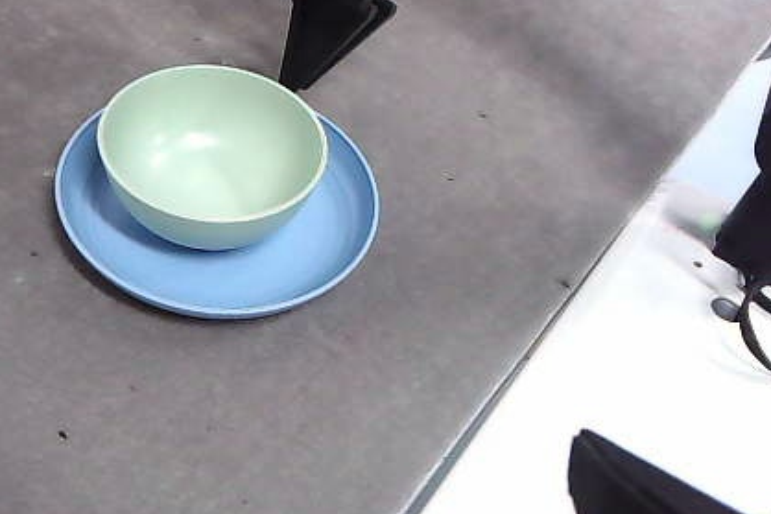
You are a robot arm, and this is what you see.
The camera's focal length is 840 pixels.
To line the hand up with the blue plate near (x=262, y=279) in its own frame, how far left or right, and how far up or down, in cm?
left 0.1 cm; down 11.7 cm

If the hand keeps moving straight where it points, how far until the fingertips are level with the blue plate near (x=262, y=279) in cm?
35.9 cm

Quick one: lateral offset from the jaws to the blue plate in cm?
left 0.1 cm

